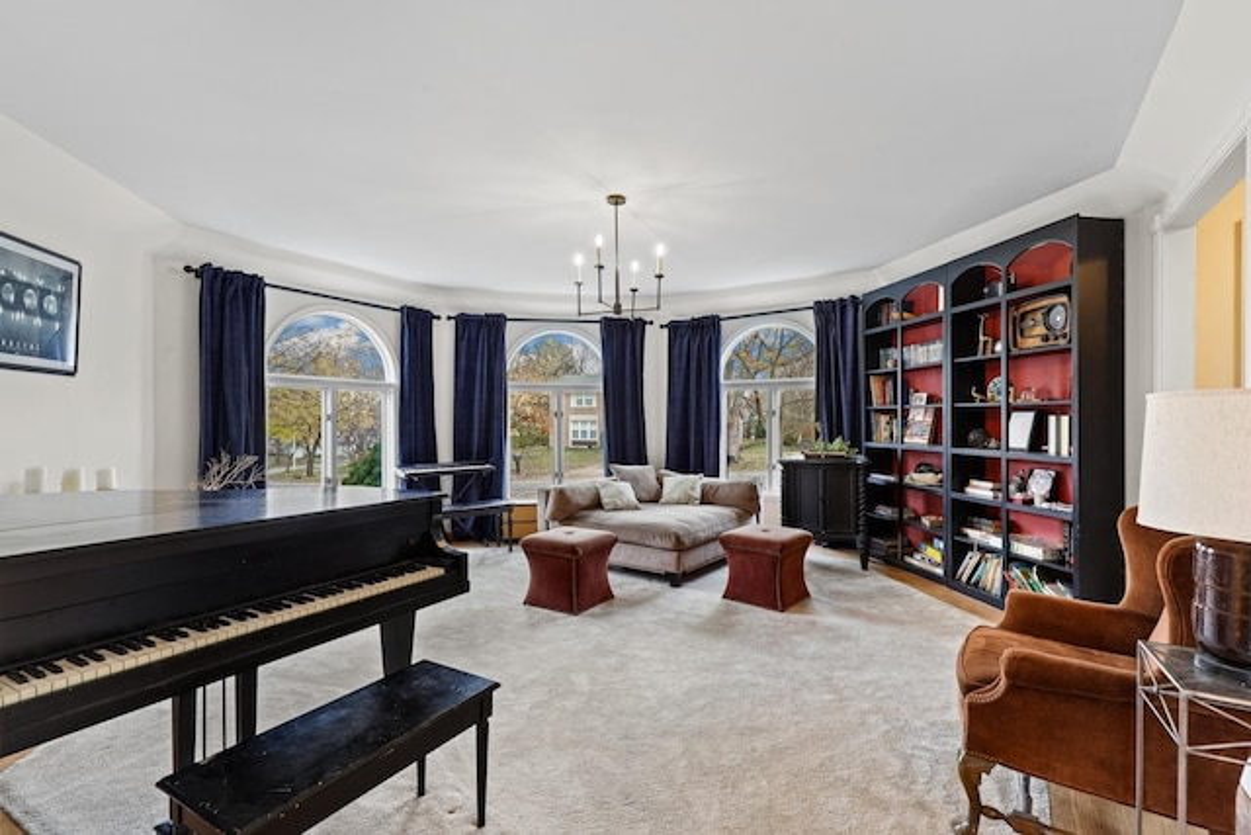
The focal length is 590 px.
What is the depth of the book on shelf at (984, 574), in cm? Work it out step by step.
Opposite edges: (987, 552), (987, 594)
Physical size ≈ 29.3 cm
Size in the image = 594 − 552 = 42 px
Distance from the camera = focal length × physical size / size in the image = 590 × 29.3 / 42 = 411.6 cm
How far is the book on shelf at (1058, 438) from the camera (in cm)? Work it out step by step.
Opposite edges: (1059, 414), (1059, 456)
Physical size ≈ 26.2 cm
Size in the image = 456 − 414 = 42 px
Distance from the camera = focal length × physical size / size in the image = 590 × 26.2 / 42 = 368.0 cm
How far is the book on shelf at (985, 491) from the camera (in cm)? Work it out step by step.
Opposite edges: (964, 487), (1001, 493)
Physical size ≈ 26.2 cm
Size in the image = √((1001 − 964)² + (493 − 487)²) = 37 px
Distance from the camera = focal length × physical size / size in the image = 590 × 26.2 / 37 = 417.8 cm
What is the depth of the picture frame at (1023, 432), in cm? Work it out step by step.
Opposite edges: (1023, 410), (1019, 450)
Physical size ≈ 26.9 cm
Size in the image = √((1023 − 1019)² + (450 − 410)²) = 40 px
Distance from the camera = focal length × physical size / size in the image = 590 × 26.9 / 40 = 396.8 cm
